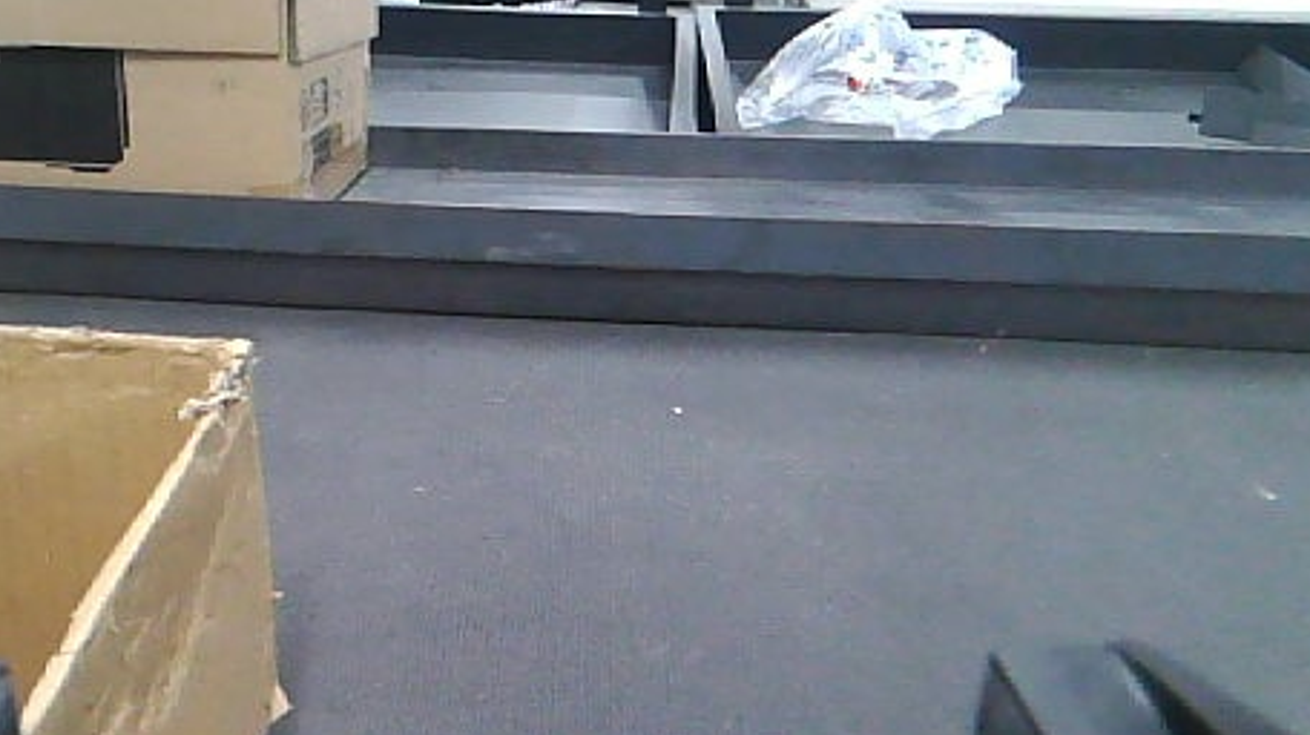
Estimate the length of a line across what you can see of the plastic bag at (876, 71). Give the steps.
Real size ~ 27.7 cm
Edge pixels: (764, 65), (1022, 79)
Size in pixels = sqrt((1022 - 764)**2 + (79 - 65)**2) = 258 px
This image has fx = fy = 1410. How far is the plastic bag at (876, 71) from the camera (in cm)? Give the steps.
Depth = focal length * real size / size in pixels = 1410 * 27.7 / 258 = 151.4 cm
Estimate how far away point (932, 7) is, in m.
1.840
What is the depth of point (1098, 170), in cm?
112.1
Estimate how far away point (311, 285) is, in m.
0.918
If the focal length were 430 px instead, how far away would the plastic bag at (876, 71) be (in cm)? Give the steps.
Depth = focal length * real size / size in pixels = 430 * 27.7 / 258 = 46.2 cm
